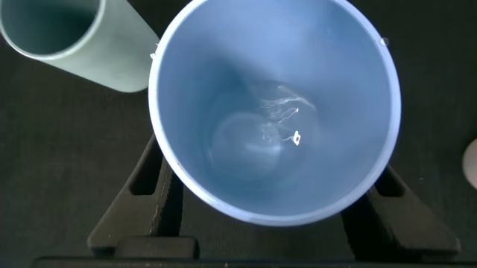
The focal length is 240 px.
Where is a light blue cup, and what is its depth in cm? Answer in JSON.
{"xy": [276, 99], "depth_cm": 12.9}
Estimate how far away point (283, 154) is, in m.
0.13
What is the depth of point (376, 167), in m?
0.07
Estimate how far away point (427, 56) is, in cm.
20.6
